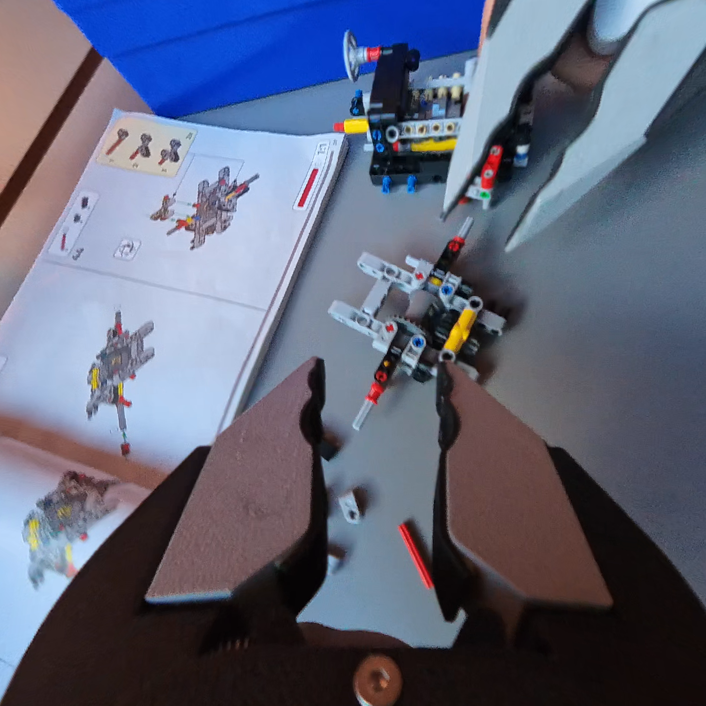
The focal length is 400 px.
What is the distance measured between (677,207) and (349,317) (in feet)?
0.64

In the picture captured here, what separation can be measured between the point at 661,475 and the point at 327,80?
0.34 m

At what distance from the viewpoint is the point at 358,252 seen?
0.26 metres

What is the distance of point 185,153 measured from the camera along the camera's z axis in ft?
1.06

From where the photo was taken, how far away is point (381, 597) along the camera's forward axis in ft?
0.59

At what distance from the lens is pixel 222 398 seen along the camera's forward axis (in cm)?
23.6

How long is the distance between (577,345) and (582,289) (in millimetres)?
33

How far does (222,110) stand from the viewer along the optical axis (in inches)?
13.38

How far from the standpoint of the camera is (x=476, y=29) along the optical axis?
293mm

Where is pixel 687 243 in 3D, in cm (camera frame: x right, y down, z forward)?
(18.3, -5.8, 21.5)

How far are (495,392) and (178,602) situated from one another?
0.590 ft

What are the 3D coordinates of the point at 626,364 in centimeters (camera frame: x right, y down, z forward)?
(14.1, 0.7, 19.7)

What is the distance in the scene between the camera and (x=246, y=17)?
0.930 ft

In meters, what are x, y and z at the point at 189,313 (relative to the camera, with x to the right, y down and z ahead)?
(-0.100, -0.022, 0.265)

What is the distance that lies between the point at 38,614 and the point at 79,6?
1.097 ft

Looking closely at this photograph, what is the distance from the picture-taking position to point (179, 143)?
0.33 metres

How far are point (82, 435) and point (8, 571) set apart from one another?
0.252 ft

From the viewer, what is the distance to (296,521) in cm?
7.3
